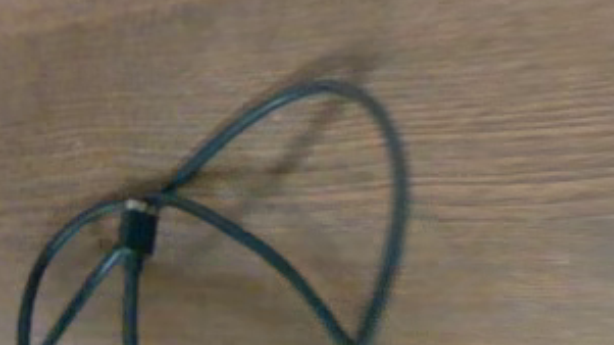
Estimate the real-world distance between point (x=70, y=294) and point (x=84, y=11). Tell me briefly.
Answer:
Close to 144 mm.
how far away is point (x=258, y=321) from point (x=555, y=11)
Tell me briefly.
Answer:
~189 mm
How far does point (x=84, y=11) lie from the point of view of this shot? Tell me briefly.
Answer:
Close to 349 mm.
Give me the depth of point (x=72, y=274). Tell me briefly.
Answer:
366 mm, roughly.
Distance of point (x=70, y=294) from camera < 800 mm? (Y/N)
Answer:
Y.
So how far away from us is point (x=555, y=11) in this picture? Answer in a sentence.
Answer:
Point (x=555, y=11) sits about 238 mm away.
